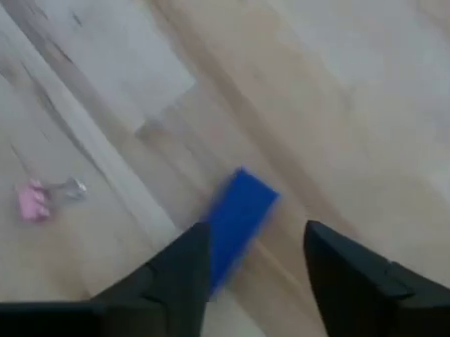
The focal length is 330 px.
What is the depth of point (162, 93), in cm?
13.4
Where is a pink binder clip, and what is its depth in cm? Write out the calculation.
Pixel: (42, 198)
Edges: (19, 200), (81, 199)
Span in pixels = √((81 − 19)² + (200 − 199)²) = 62 px
Actual span ≈ 2.4 cm
Distance = focal length × actual span ÷ span in pixels = 330 × 2.4 ÷ 62 = 12.8 cm
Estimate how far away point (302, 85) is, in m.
0.131
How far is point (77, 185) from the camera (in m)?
0.133
